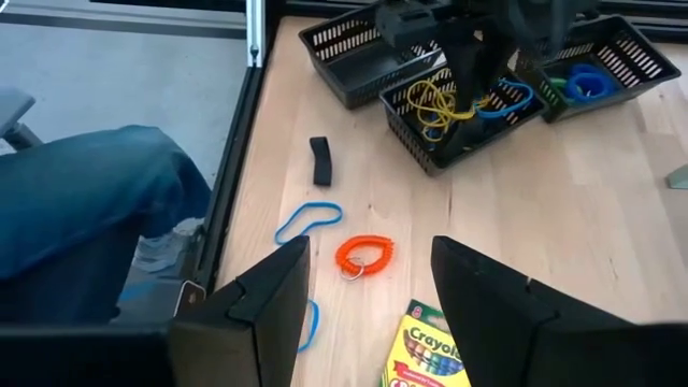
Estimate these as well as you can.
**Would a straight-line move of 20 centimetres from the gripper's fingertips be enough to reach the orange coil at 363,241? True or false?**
False

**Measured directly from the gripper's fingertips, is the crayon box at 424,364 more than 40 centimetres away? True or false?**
False

